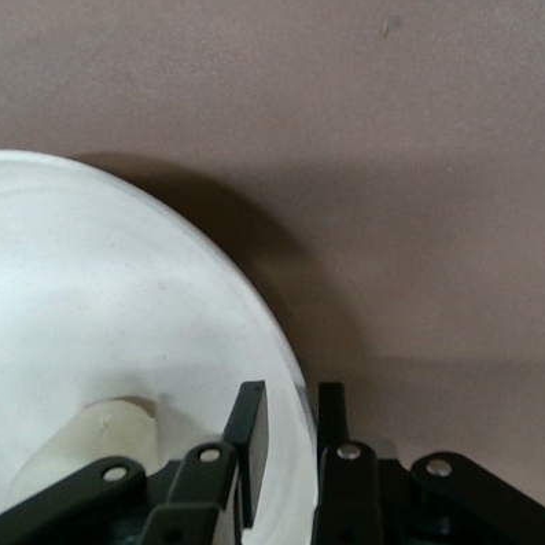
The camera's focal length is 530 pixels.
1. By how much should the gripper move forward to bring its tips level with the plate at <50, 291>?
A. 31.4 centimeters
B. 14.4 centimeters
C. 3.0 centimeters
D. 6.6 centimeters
C. 3.0 centimeters
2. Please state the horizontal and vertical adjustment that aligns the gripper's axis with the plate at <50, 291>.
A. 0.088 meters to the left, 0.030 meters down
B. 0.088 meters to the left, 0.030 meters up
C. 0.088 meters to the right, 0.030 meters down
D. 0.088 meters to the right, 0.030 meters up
B. 0.088 meters to the left, 0.030 meters up
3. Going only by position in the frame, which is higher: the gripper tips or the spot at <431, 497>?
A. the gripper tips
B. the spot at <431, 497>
A. the gripper tips
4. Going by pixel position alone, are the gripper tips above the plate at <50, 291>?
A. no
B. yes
A. no
